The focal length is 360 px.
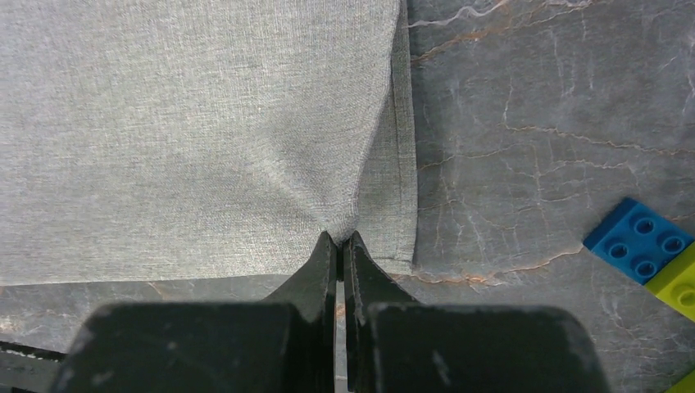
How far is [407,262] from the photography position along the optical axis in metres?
0.207

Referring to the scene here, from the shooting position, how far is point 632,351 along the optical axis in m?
0.198

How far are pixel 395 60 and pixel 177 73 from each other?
116mm

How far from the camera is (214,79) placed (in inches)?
7.39

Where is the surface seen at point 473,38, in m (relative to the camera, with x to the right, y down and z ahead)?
(0.061, -0.076, 0.169)

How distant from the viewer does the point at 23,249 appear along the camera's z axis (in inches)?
9.07

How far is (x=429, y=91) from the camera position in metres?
0.179

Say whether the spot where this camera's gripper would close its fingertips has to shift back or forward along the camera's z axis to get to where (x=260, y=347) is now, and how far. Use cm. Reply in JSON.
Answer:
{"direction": "back", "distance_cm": 11.8}

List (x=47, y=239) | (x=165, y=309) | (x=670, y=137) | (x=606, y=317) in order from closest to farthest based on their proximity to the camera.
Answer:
(x=165, y=309) < (x=670, y=137) < (x=606, y=317) < (x=47, y=239)

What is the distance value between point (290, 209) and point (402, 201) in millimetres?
62

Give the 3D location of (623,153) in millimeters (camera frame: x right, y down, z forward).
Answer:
(135, -22, 171)

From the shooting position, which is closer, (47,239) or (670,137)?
(670,137)

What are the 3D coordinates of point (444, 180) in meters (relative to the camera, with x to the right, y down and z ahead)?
(0.053, -0.009, 0.190)

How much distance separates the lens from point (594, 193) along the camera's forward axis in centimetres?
17.8

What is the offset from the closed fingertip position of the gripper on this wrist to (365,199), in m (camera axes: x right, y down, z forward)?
(0.013, -0.016, 0.052)

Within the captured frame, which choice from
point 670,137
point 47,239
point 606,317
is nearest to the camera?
point 670,137

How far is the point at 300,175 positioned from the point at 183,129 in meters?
0.074

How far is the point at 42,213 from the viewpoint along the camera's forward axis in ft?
0.730

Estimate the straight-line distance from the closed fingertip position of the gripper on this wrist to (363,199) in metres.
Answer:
0.056

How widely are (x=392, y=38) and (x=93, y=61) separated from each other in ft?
0.539

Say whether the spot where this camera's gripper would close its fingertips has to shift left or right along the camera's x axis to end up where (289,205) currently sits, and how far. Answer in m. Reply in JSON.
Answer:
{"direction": "left", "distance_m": 0.028}

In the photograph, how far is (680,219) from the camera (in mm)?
175

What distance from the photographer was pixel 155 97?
0.196 m

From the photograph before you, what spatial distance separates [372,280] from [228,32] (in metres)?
0.153

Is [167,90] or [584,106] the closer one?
[584,106]

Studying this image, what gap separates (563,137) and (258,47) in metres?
0.159

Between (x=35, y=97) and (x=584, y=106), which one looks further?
(x=35, y=97)
